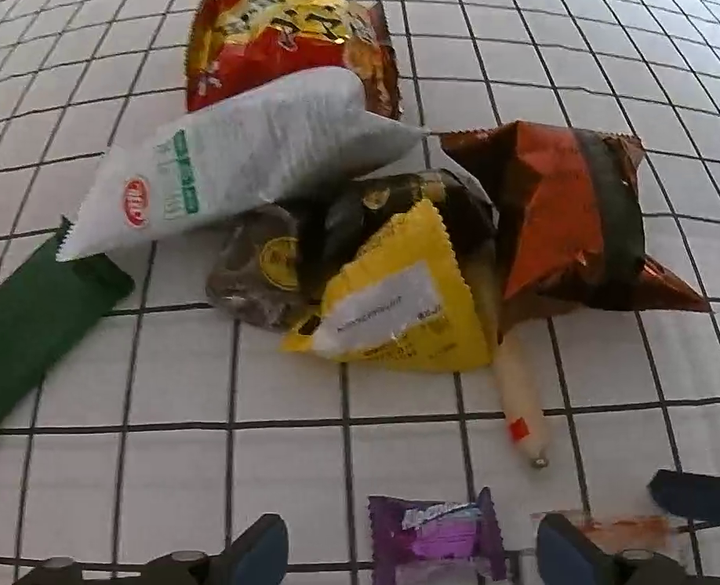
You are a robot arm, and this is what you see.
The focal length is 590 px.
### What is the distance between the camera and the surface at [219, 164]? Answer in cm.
19.6

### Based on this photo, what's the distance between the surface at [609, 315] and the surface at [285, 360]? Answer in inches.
4.8

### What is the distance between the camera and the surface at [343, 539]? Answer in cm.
16.6

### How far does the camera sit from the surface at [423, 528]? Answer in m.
0.165

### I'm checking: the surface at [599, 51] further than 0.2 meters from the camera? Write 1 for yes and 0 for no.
1

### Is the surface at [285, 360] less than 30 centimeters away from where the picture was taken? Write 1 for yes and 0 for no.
1

